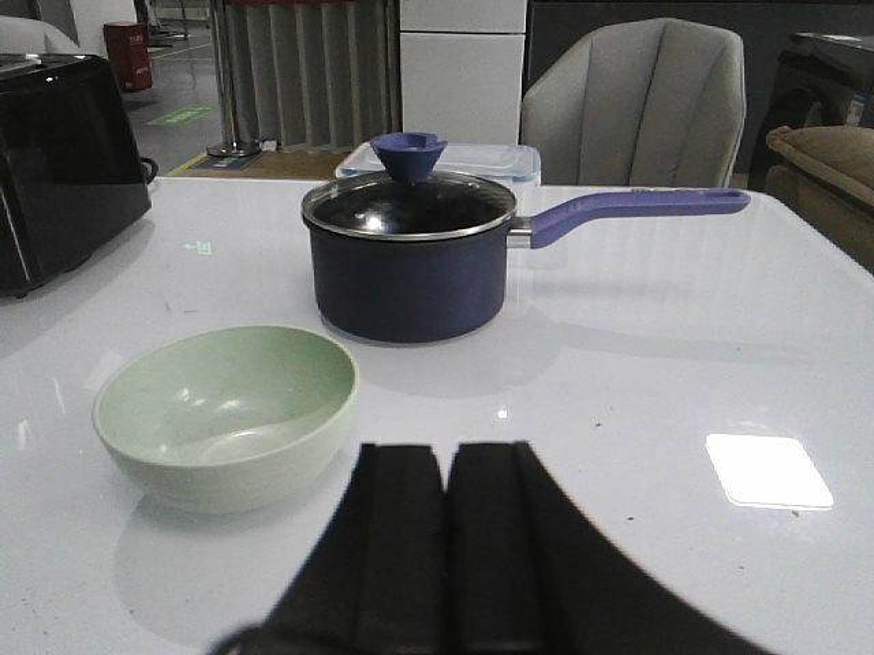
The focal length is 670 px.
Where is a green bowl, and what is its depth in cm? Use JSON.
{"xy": [226, 412], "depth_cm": 44.7}
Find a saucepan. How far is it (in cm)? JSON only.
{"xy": [410, 253], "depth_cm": 48.2}
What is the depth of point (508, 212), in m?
0.53
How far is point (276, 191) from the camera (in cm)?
88.1
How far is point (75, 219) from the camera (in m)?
0.63
